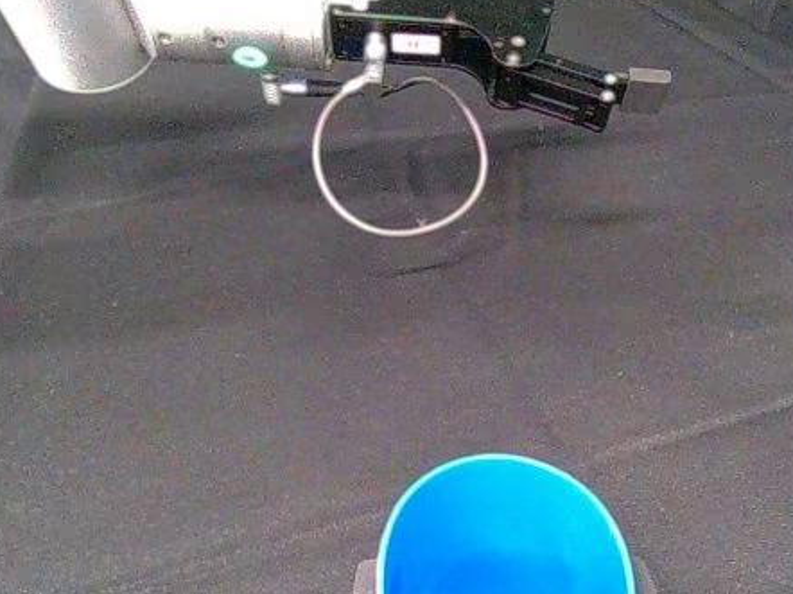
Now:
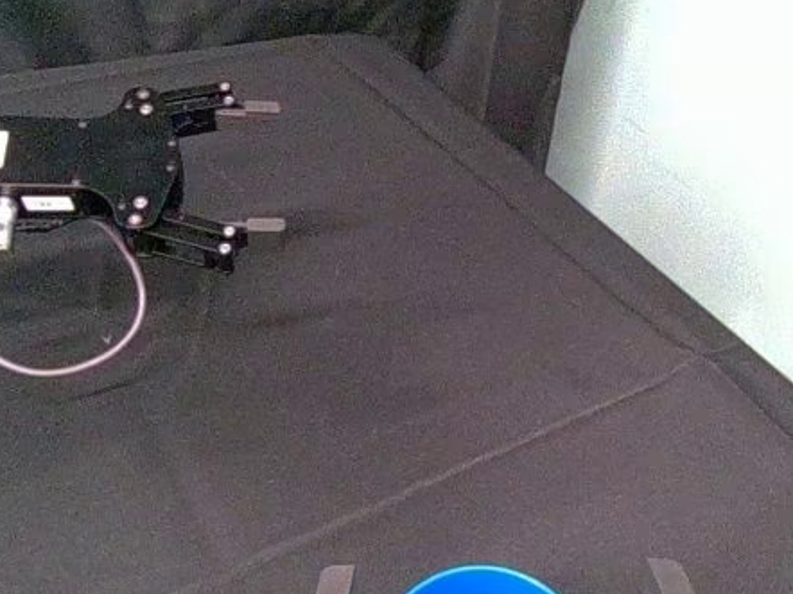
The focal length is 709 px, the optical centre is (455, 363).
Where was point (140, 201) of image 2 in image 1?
[518, 41]
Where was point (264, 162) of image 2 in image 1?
hidden
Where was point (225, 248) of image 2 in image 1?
[607, 96]
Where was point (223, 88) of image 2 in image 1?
out of view
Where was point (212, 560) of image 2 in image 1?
[567, 446]
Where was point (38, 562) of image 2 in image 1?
[380, 424]
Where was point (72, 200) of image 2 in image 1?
[441, 40]
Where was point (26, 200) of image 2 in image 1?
[395, 38]
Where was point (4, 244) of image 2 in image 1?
[377, 78]
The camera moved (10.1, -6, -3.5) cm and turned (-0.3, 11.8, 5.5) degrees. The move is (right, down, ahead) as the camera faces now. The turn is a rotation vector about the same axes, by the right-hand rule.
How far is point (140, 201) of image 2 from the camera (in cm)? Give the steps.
Match in image 1: (518, 41)
Lens distortion: small
Without the rotation = (518, 41) rotated by (0.3, -11.8, -5.5) degrees = (340, 37)
Disparity in x = 340 - 140 = 200 px
Pixels from centre = 340 - 455 = -115 px
Depth = (focal length * move right - pixels from centre * move ahead) / disparity = (709 * 10.1 - (-115) * (-3.5)) / 200 = (7160.9 - 402.5) / 200 = 6758.4 / 200 = 33.8 cm
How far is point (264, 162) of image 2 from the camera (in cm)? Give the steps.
Match in image 1: hidden, so can't triangulate
Depth ≈ 58.1 cm
